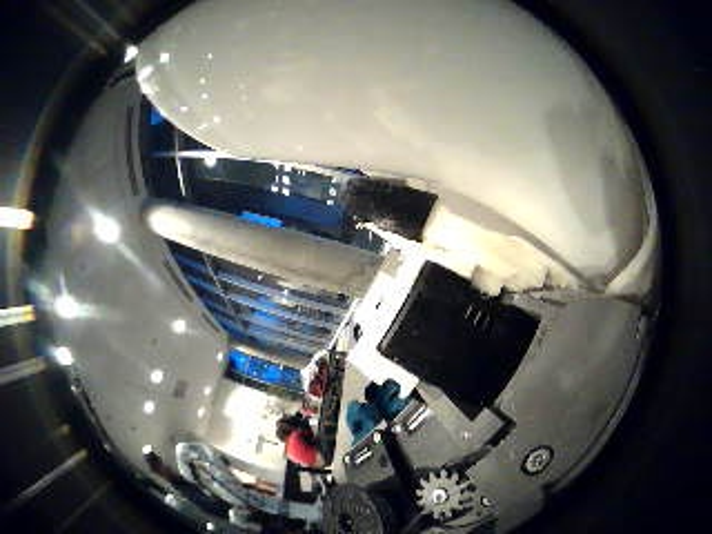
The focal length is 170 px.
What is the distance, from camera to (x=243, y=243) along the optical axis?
5.269 ft

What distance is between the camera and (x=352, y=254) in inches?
71.48

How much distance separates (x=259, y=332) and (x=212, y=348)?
5.673 feet

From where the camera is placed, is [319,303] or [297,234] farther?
[319,303]

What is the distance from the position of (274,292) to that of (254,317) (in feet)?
5.45

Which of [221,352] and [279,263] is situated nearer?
[279,263]

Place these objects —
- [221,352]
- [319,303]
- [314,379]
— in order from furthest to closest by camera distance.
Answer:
[221,352], [319,303], [314,379]

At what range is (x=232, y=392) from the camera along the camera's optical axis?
12.608 ft

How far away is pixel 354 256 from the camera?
5.928ft

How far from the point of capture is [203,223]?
153.4cm

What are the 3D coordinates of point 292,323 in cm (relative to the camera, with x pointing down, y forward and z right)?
(164.0, 426.9, -170.2)

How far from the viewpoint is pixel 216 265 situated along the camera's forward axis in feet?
9.99

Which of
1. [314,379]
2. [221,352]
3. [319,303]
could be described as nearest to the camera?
[314,379]

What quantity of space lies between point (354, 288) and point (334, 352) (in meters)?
0.72

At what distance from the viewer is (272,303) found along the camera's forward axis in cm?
377.8

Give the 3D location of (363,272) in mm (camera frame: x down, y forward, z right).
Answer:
(96, 1776, 91)

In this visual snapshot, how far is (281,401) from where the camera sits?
4231 millimetres

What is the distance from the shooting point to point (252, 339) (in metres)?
5.04

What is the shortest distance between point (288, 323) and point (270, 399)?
9.858 feet

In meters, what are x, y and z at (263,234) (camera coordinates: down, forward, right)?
(-0.309, 1.648, -0.977)

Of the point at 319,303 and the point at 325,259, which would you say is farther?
the point at 319,303

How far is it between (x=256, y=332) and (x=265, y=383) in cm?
198.2

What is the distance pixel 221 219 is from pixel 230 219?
4.72 inches
